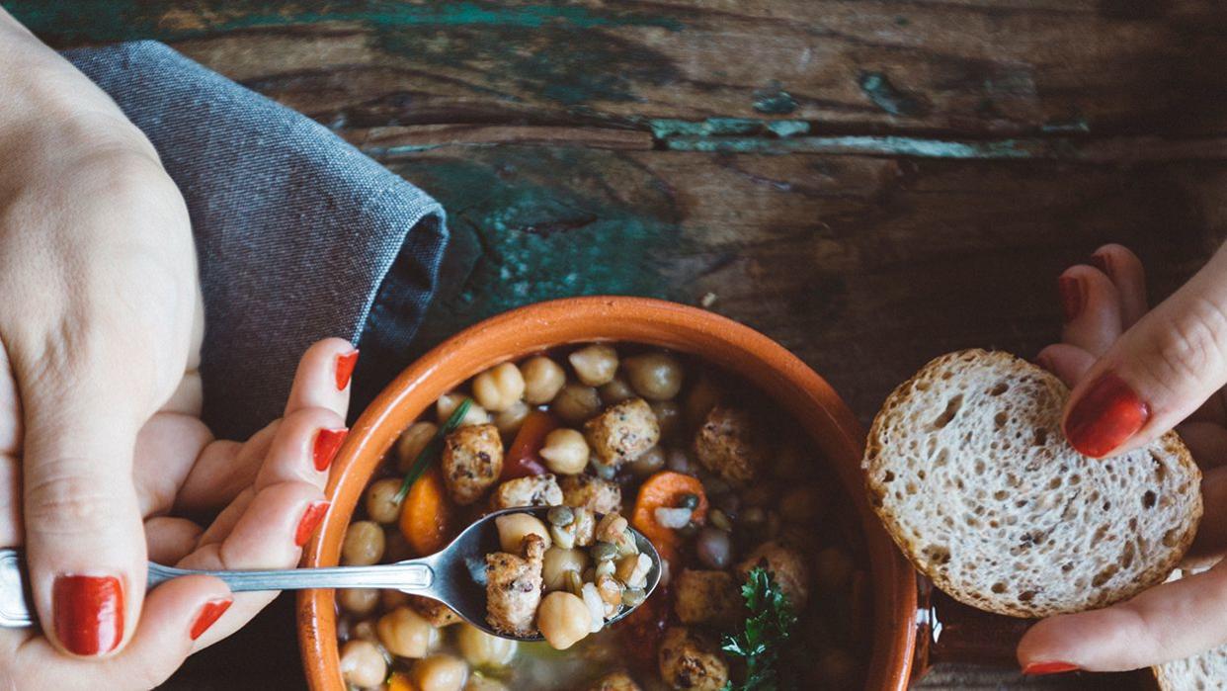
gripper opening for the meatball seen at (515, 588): 14 mm
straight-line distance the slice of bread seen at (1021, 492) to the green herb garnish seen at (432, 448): 155 mm
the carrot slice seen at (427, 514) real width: 14 mm
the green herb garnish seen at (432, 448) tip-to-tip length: 34 mm
